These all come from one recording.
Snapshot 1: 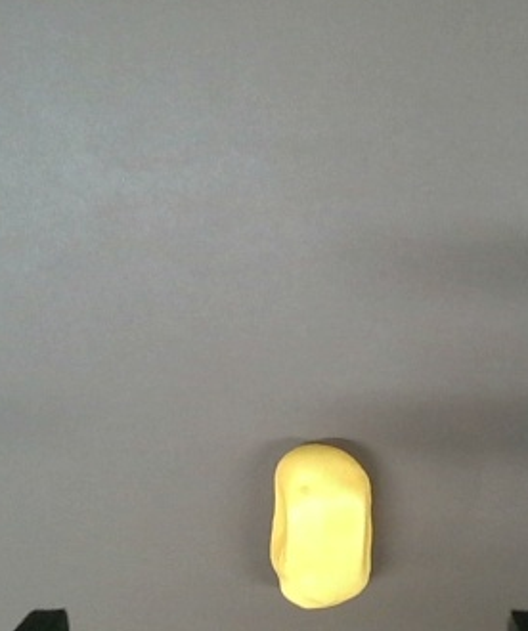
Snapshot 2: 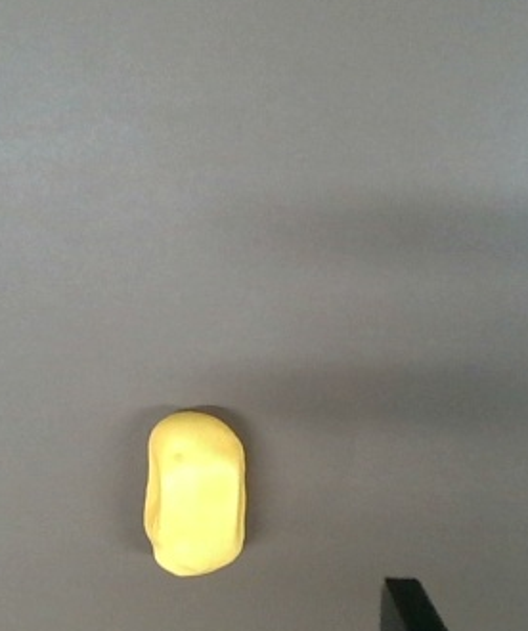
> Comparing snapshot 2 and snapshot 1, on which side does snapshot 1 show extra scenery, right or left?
left
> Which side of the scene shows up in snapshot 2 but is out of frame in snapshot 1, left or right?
right
